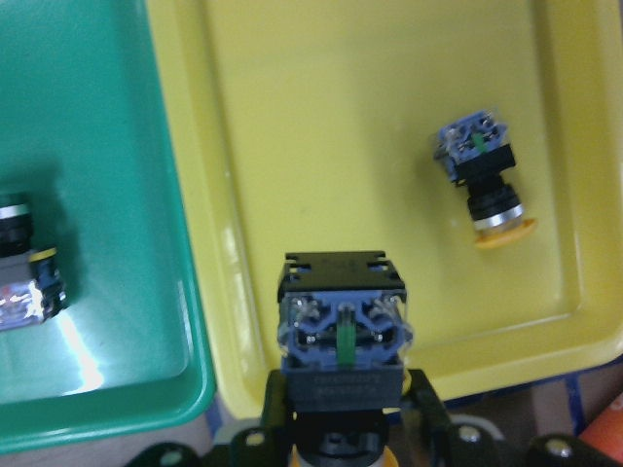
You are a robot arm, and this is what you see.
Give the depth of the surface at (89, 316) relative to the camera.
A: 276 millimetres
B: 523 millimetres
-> A
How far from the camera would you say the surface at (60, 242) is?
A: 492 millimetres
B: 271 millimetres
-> B
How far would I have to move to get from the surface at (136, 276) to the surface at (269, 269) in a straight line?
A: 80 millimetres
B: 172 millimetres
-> A
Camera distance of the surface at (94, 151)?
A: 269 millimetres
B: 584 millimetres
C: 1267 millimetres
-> A
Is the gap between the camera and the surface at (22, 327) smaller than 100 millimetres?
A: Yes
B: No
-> B
